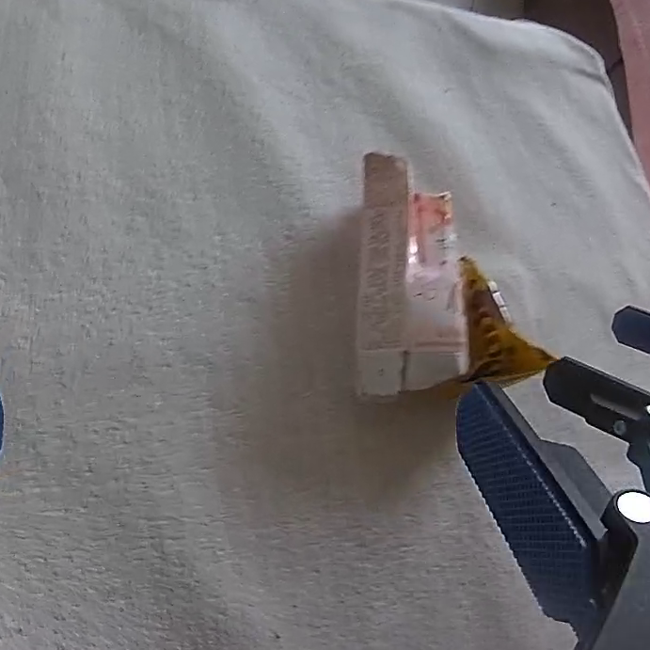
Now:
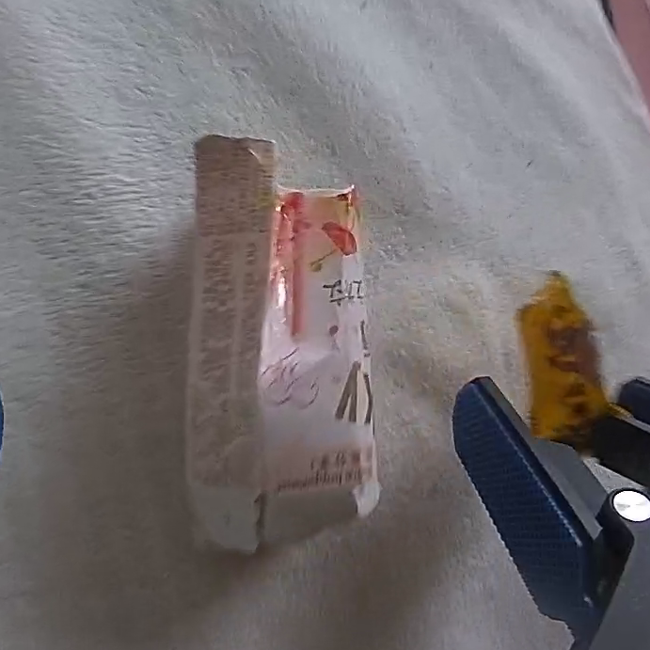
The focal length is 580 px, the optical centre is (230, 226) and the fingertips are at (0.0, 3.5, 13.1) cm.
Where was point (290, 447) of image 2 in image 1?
[423, 320]
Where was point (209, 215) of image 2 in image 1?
[372, 197]
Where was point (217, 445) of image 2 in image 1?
[378, 323]
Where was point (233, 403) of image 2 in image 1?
[390, 296]
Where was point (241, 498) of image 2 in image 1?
[392, 354]
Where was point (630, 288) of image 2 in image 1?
[626, 296]
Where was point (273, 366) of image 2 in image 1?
[413, 275]
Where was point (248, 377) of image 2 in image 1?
[399, 281]
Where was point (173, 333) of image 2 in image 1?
[343, 269]
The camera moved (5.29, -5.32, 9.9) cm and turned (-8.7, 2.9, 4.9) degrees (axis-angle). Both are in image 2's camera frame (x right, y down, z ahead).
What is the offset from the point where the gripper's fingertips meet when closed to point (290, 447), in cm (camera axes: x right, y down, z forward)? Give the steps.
In image 1: (423, 320)
Lens distortion: small
With the camera's turn undone = (423, 320) rotated by (8.7, -2.9, -4.9) degrees = (392, 215)
Parallax in y = 215 - 447 = -232 px
Pixels from centre = 215 - 226 = -11 px
Depth = (focal length * move down - pixels from centre * move ahead) / parallax = (580 * (-5.32) - (-11) * 9.9) / (-232) = (-3085.6 - (-108.9)) / (-232) = -2976.7 / (-232) = 12.8 cm
Right of the camera ~ 1.4 cm
Down from the camera ~ 5.1 cm
From the fingertips = (right, down, depth) - fingertips = (1.4, 5.1, 12.8) - (0.0, 3.5, 13.1) = (1.4, 1.6, -0.3) cm
Is that point where the fingertips would close? maybe
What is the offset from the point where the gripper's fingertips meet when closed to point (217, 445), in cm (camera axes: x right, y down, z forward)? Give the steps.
In image 1: (378, 323)
Lens distortion: small
With the camera's turn undone = (378, 323) rotated by (8.7, -2.9, -4.9) degrees = (349, 222)
Parallax in y = 222 - 445 = -223 px
Pixels from centre = 222 - 226 = -4 px
Depth = (focal length * move down - pixels from centre * move ahead) / parallax = (580 * (-5.32) - (-4) * 9.9) / (-223) = (-3085.6 - (-39.6)) / (-223) = -3046 / (-223) = 13.7 cm
Right of the camera ~ -0.3 cm
Down from the camera ~ 5.4 cm
From the fingertips = (right, down, depth) - fingertips = (-0.3, 5.4, 13.7) - (0.0, 3.5, 13.1) = (-0.3, 1.9, 0.6) cm
Is that point where the fingertips would close? no
